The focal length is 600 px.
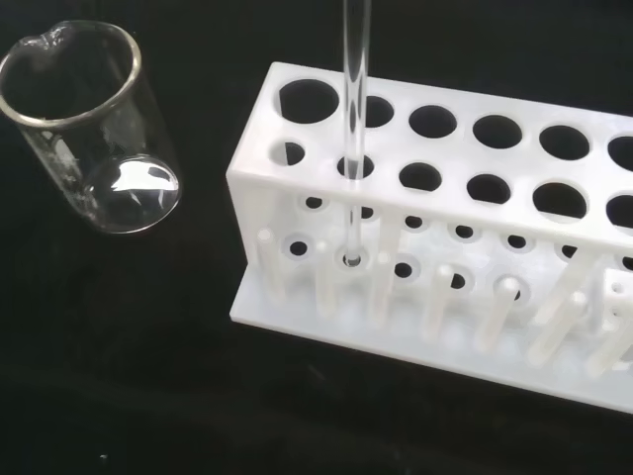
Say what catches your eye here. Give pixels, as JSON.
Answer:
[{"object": "glass rod", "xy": [353, 119]}]

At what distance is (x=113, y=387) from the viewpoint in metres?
0.302

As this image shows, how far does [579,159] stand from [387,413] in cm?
14.7

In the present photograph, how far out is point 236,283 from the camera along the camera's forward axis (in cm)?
33.0

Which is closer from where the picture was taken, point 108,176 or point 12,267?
point 108,176

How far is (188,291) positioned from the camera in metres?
0.328

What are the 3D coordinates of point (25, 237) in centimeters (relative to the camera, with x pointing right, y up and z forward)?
(-16.9, 0.1, 34.9)

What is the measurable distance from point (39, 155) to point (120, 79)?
0.183ft

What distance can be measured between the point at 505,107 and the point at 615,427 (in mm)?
158

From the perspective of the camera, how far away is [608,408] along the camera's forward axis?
0.288 metres

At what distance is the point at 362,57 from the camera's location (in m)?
0.202

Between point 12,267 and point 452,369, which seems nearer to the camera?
point 452,369

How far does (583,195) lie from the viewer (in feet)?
0.820

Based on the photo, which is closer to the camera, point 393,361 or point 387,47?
point 393,361

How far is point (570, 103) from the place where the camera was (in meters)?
0.391

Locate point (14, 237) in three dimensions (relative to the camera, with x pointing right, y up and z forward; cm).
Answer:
(-17.5, 0.1, 35.0)

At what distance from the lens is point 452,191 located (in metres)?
0.249

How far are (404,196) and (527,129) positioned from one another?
0.067m
